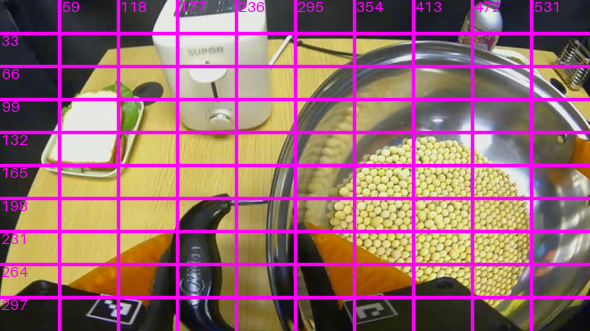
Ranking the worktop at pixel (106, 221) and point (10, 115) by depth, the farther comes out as point (10, 115).
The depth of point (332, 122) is 166 mm.
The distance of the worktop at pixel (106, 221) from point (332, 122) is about 273 mm.
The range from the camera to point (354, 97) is 170 mm.
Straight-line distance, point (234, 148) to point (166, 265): 251 mm.
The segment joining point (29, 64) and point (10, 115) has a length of 138 mm.
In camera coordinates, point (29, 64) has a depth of 401 mm.
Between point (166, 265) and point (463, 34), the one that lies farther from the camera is point (463, 34).
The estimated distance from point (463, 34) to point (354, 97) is 339 mm.
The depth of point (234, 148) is 344 mm.
